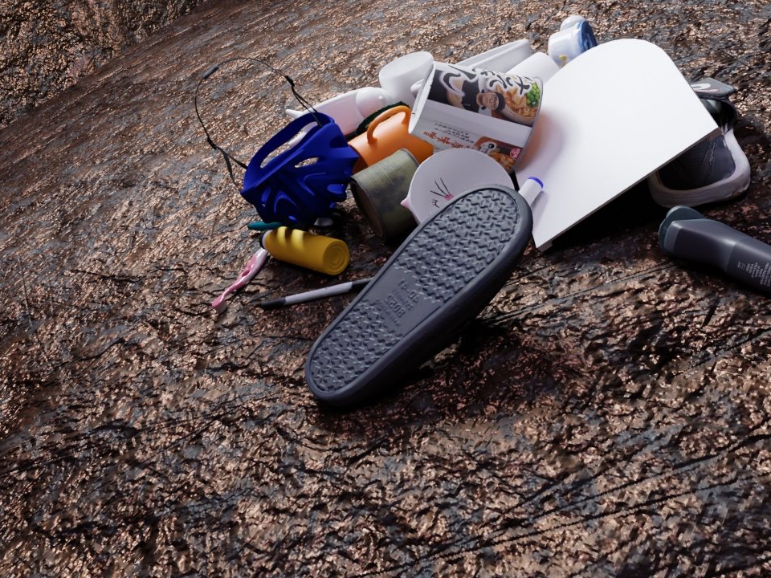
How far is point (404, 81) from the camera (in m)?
1.173
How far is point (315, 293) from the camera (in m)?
0.844
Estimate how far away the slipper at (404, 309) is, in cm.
69.9
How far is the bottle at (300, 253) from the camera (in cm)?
92.1
